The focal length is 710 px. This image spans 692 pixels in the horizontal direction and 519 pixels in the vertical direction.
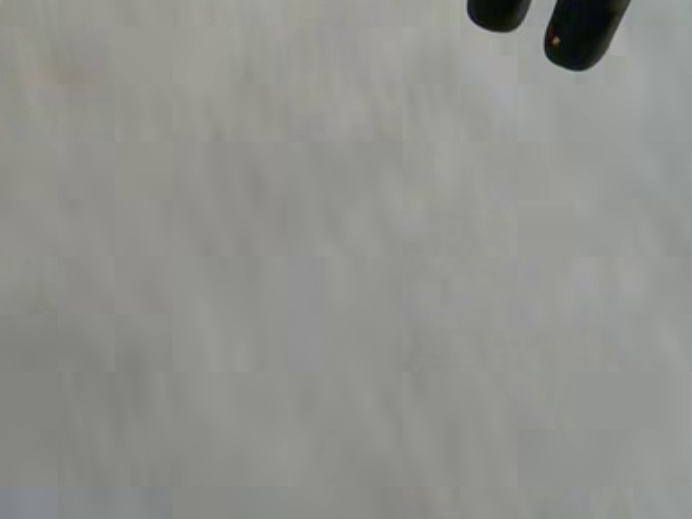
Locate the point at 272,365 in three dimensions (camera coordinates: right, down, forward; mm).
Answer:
(-70, 99, 665)

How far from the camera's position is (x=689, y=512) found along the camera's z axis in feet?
2.865

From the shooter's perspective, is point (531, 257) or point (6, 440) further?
point (531, 257)

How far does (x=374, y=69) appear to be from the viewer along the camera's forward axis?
0.659 metres

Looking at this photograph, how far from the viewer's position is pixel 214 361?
2.115 feet

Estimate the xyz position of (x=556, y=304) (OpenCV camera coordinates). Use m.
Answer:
(0.218, 0.046, 0.766)

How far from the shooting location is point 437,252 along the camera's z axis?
709mm

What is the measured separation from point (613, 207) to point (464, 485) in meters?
0.331

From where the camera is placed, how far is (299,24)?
2.055ft

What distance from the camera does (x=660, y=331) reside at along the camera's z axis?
32.26 inches

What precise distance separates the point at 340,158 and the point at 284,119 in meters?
0.065

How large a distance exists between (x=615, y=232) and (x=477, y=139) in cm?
19.5

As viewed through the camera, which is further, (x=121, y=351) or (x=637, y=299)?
(x=637, y=299)

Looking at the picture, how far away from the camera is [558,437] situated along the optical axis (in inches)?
31.09

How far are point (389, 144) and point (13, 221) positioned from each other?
34.4 cm

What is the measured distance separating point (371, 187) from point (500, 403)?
269 millimetres

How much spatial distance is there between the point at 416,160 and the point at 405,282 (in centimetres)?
11.9

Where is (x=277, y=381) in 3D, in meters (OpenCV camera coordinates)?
(-0.065, 0.114, 0.669)

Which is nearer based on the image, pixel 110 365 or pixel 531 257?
pixel 110 365

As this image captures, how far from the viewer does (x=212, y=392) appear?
648 millimetres

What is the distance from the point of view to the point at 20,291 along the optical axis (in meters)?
0.576
